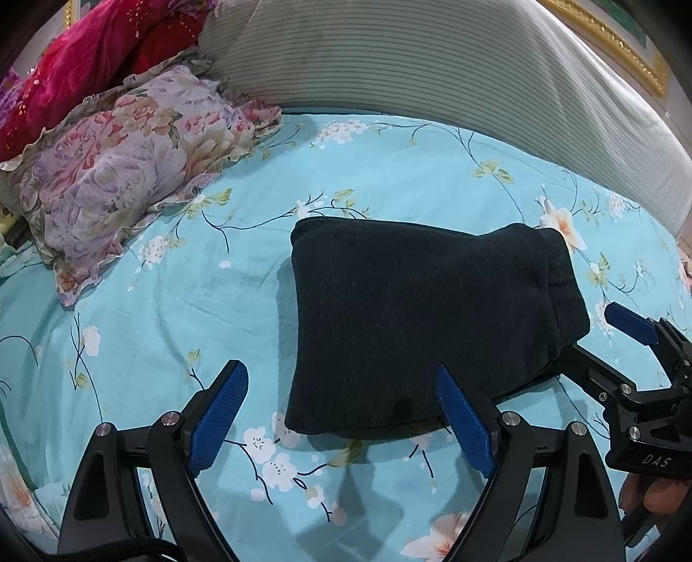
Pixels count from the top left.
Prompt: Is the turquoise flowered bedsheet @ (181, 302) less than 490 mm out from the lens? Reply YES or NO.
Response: YES

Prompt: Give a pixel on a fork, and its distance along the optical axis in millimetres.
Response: This image doesn't seem to have a fork in it.

